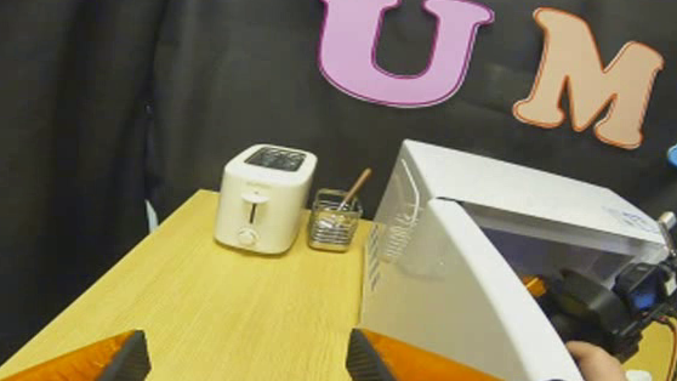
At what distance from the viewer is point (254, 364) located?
34.8 cm

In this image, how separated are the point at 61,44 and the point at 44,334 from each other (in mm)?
463

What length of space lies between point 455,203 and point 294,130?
45.9cm

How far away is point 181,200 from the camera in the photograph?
2.500 ft

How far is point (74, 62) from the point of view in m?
0.467

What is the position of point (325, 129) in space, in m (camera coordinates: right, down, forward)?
(-0.022, -0.132, 0.727)

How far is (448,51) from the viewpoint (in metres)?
0.639

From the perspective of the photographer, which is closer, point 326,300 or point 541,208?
point 541,208

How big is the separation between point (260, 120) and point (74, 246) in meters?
0.444

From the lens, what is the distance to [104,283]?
38.7cm

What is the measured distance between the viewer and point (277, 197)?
52.7 cm

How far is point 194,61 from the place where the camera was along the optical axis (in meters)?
0.661

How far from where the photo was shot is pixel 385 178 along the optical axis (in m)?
0.747

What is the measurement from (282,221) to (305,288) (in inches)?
4.44

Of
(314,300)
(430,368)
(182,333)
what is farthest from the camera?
(314,300)

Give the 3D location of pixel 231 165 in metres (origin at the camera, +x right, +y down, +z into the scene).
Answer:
(-0.151, -0.041, 0.531)

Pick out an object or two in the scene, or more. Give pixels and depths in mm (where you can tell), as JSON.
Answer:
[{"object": "small wire holder", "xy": [334, 222]}, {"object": "microwave", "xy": [542, 205], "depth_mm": 379}, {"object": "toaster", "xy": [265, 197], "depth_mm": 523}]

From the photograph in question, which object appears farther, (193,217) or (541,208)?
(193,217)
